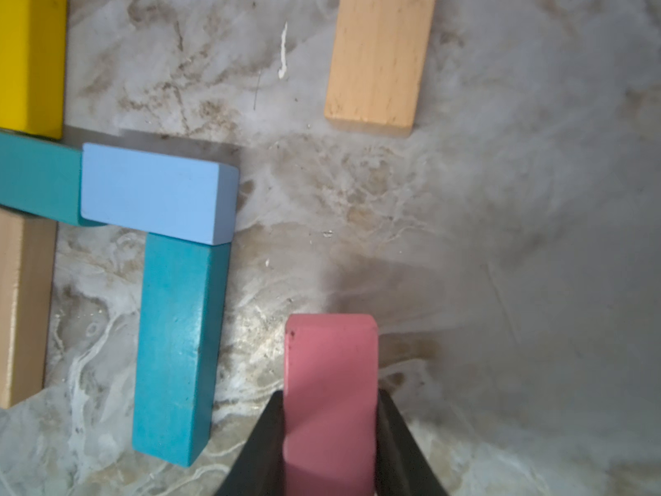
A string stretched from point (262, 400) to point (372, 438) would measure 60 millimeters.
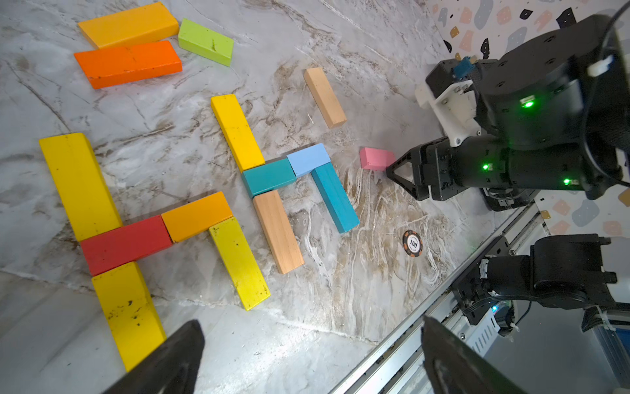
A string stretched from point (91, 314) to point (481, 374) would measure 268 millimeters.
